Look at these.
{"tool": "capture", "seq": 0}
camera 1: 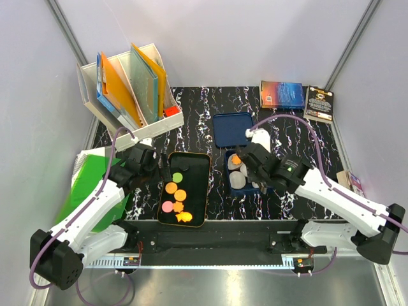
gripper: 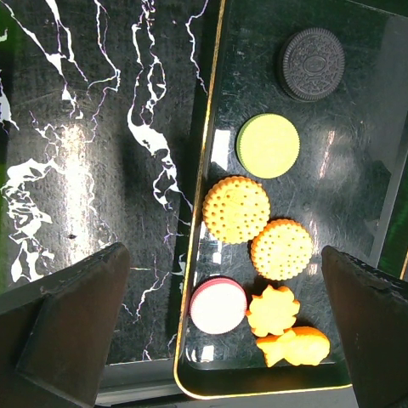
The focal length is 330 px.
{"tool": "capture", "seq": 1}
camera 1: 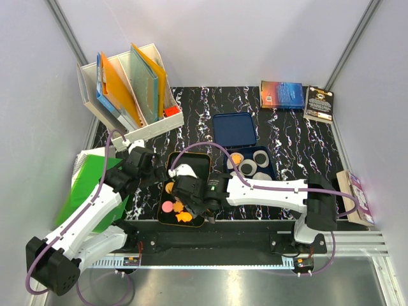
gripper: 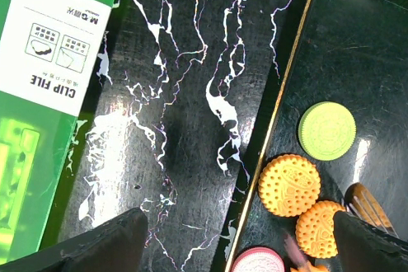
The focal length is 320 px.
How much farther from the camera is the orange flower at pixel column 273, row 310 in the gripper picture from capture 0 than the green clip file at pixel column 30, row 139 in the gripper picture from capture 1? 2.2 inches
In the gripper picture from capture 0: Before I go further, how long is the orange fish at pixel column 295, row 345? 2.5 inches
